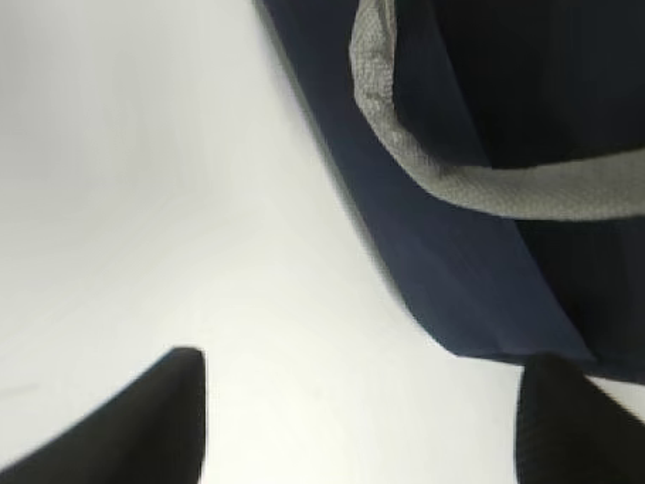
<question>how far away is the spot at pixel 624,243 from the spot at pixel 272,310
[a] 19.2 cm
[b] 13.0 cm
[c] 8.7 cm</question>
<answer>a</answer>
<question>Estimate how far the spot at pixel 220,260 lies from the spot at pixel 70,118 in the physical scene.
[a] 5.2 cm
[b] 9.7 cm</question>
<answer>b</answer>
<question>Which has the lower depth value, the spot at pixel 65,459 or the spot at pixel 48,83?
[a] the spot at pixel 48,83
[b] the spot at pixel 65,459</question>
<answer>b</answer>
